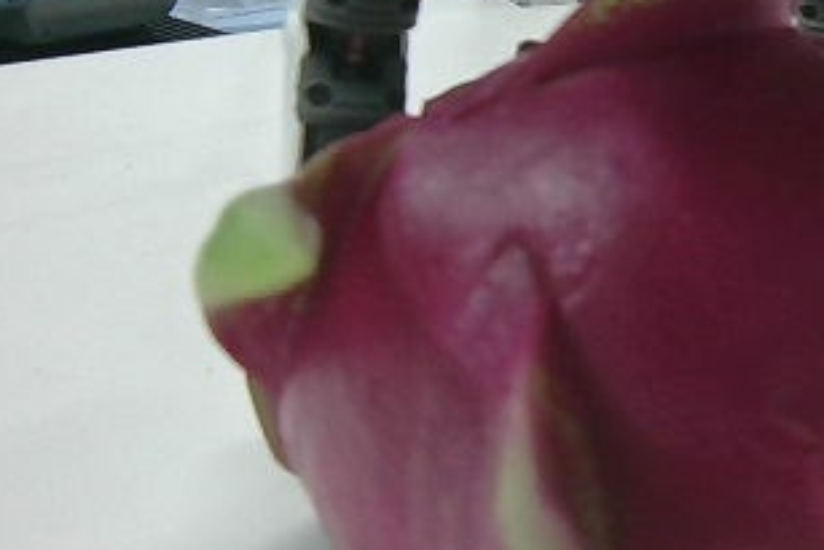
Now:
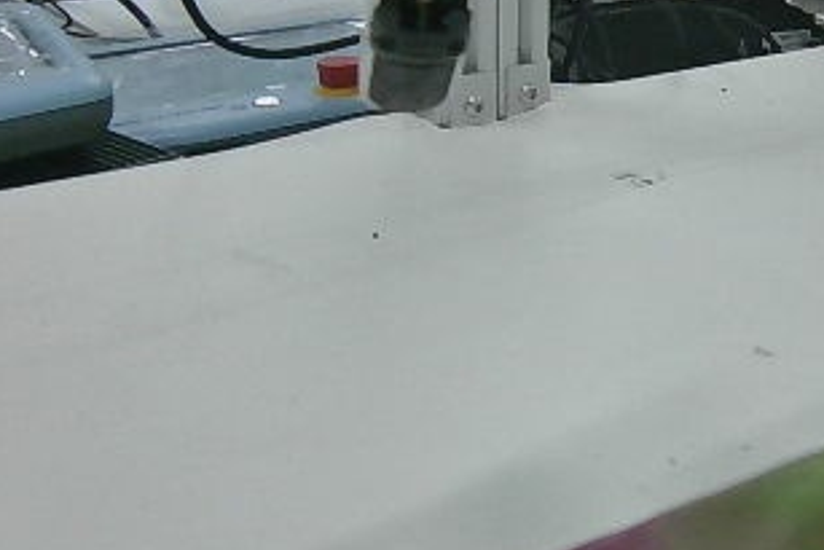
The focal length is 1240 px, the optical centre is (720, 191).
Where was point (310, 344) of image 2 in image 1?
hidden
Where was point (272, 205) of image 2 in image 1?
hidden
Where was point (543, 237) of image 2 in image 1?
hidden
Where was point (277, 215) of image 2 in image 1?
hidden
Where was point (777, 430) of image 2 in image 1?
out of view
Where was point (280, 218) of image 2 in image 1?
hidden
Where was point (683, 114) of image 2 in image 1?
out of view
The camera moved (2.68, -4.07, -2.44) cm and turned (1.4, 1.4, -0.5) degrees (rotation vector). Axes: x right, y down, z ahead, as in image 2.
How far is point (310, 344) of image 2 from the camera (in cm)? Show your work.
Match in image 1: hidden, so can't triangulate
Depth ≈ 38.1 cm
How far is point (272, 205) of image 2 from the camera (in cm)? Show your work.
Match in image 1: hidden, so can't triangulate
Depth ≈ 48.2 cm
